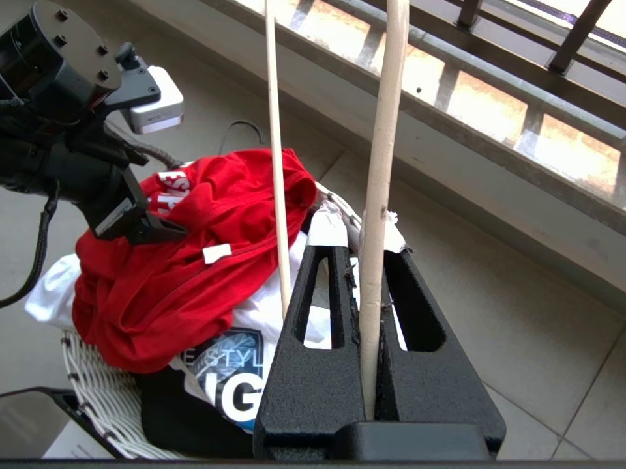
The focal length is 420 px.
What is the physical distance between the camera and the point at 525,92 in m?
0.547

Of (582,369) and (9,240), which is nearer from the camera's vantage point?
(582,369)

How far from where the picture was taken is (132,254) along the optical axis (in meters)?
0.396

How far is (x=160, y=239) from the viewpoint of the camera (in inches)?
14.76

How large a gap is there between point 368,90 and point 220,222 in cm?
33.9

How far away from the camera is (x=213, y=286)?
389 millimetres

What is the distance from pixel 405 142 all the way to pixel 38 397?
62.5 centimetres

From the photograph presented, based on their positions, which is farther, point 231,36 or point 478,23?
point 231,36

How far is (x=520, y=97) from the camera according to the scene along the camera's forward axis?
547 millimetres

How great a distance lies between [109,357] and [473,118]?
0.505 metres

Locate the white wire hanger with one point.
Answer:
[378,163]

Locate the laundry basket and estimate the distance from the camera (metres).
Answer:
(98, 385), 0.463 metres

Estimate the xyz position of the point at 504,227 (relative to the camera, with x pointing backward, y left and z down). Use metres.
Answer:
(-0.711, -0.322, -0.013)

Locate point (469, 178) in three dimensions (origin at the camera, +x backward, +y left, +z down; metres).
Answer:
(-0.657, -0.243, -0.087)

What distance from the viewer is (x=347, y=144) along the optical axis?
33.14 inches

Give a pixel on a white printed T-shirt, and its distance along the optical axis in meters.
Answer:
(236,378), 0.416 meters

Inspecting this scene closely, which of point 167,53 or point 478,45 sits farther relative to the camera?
point 167,53

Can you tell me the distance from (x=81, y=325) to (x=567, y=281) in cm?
73.3

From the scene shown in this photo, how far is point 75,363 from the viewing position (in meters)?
0.459

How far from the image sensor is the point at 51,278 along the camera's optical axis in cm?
47.8
